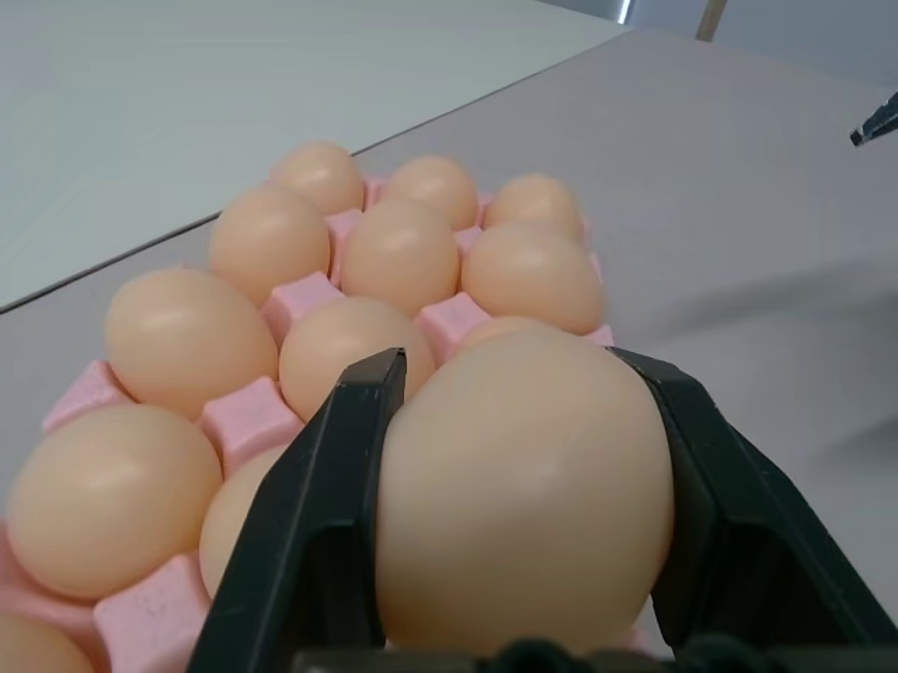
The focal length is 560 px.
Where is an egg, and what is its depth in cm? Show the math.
Location: (188, 340)
Edges: (115, 373), (253, 304)
Size in pixels = √((253 − 115)² + (373 − 304)²) = 154 px
Real size ≈ 3.6 cm
Distance from the camera = focal length × real size / size in pixels = 560 × 3.6 / 154 = 13.1 cm
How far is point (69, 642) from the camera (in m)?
0.095
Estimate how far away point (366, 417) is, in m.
0.074
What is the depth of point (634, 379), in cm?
7.4
